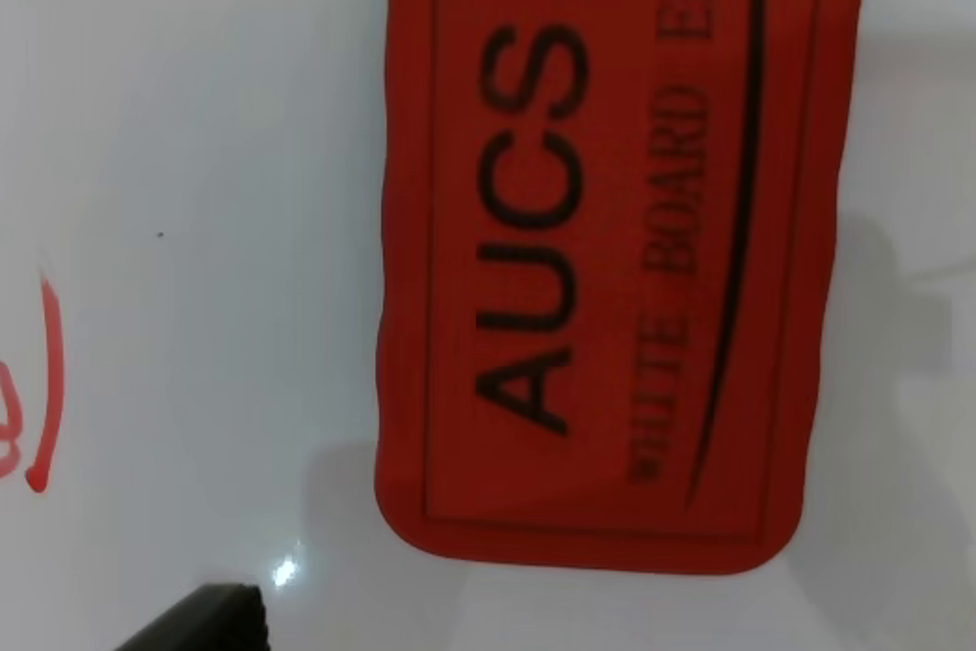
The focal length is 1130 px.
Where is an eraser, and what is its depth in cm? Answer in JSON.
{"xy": [614, 225], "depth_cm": 13.7}
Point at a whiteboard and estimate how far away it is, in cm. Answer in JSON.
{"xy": [188, 170], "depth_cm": 16.1}
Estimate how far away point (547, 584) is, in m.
0.175
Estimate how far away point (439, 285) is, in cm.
14.0
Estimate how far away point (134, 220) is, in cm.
16.3
